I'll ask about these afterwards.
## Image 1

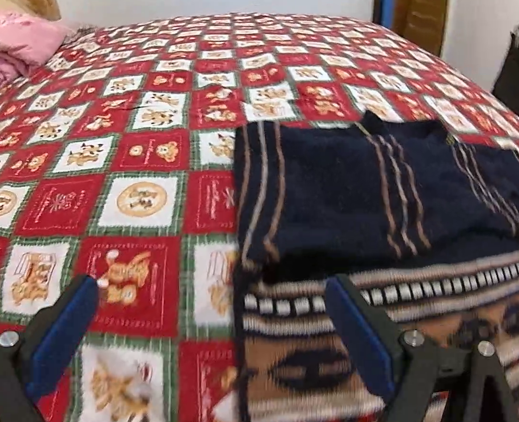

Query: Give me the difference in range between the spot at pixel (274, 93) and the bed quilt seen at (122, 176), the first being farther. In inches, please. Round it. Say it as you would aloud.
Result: seven inches
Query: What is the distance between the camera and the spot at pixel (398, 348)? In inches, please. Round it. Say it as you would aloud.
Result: three inches
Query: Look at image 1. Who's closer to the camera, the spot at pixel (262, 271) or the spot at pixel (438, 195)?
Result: the spot at pixel (262, 271)
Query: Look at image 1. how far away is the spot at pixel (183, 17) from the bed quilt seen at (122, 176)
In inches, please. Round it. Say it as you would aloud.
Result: fifty-one inches
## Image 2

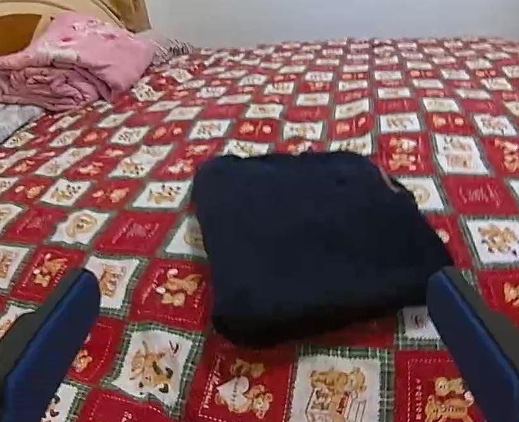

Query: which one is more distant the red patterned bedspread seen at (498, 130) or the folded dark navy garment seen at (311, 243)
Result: the red patterned bedspread
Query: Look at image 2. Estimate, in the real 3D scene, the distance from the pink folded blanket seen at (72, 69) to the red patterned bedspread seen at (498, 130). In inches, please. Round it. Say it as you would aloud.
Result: forty-six inches
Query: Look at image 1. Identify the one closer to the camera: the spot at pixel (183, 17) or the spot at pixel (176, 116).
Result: the spot at pixel (176, 116)
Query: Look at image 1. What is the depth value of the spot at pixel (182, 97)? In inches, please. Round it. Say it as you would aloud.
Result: nineteen inches
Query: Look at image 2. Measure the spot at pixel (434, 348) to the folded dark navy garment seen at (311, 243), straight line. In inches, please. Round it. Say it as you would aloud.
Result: six inches
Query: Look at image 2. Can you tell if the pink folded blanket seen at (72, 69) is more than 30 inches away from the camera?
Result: yes
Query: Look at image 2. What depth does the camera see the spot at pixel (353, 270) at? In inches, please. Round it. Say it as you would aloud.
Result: fourteen inches
